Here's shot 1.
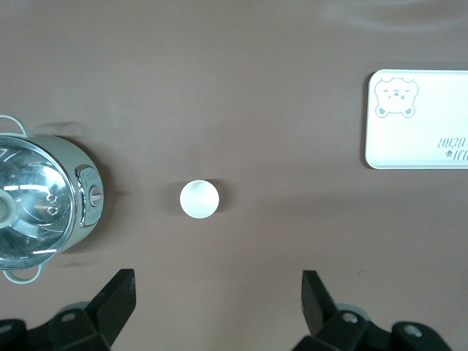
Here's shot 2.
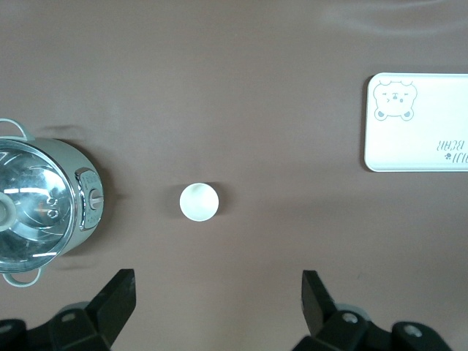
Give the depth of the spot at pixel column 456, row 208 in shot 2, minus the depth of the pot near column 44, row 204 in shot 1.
11.9 cm

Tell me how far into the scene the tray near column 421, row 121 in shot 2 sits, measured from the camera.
64.9 cm

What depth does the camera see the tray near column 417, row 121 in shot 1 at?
64.7 cm

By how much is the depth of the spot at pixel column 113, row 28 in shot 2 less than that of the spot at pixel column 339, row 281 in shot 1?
9.0 cm

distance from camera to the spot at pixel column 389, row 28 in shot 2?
62.6 cm

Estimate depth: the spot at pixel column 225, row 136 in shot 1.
63.3 cm

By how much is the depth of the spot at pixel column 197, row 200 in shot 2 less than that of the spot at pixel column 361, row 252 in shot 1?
11.4 cm

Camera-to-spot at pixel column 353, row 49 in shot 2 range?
62.8 cm

